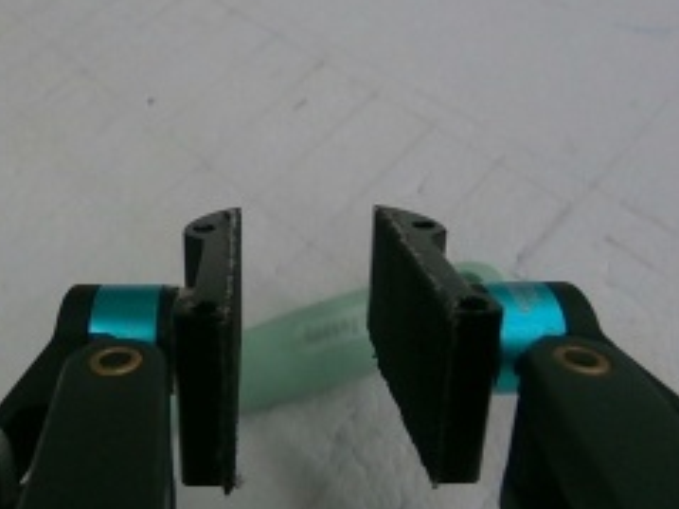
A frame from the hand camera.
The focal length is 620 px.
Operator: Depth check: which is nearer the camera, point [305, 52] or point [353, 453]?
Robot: point [353, 453]
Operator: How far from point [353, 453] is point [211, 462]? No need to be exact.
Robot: about 2 inches
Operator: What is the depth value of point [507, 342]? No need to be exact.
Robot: about 3 inches
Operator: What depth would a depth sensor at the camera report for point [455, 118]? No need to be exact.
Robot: about 7 inches
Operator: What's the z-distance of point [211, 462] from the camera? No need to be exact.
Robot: about 3 inches
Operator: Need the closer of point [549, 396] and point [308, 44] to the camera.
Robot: point [549, 396]
